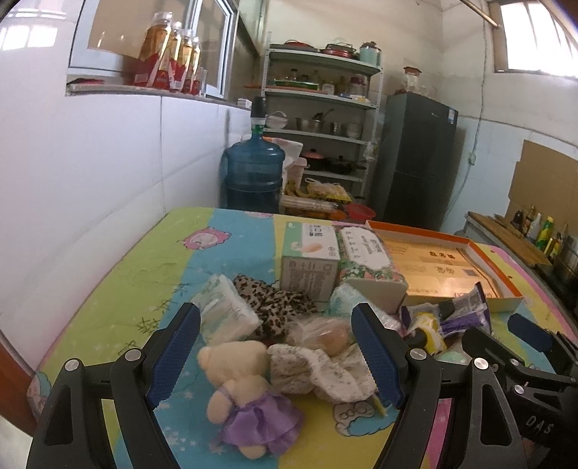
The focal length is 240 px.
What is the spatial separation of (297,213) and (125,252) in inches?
33.68

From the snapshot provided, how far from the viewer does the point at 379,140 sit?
7.025 ft

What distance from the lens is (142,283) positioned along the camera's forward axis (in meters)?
0.27

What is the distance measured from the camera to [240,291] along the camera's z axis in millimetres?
255

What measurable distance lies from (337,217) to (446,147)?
1502mm

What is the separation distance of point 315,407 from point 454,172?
2455 millimetres

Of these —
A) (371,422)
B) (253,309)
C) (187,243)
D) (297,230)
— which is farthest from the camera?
(187,243)

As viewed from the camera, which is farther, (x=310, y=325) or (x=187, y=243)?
(x=187, y=243)

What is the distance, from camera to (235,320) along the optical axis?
199 millimetres

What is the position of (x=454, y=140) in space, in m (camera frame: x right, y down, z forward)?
(1.494, -0.854, 1.629)

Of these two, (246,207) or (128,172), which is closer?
(128,172)

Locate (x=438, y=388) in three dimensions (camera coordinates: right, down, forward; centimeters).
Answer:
(4.8, 4.8, 5.2)

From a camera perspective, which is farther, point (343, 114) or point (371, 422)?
point (343, 114)

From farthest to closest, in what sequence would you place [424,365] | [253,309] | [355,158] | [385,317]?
[355,158]
[253,309]
[385,317]
[424,365]

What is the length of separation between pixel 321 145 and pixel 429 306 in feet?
7.12

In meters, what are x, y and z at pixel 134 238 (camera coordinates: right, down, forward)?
(-0.282, 0.006, 0.368)

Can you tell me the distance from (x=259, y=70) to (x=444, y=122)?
177.2 cm

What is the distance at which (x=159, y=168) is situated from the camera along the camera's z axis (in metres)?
0.44

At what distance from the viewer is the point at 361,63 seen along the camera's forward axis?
61.92 inches

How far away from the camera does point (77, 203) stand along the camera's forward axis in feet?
0.70

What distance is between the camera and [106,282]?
259mm

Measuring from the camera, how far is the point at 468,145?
1630 mm

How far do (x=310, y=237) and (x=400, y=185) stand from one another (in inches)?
74.61
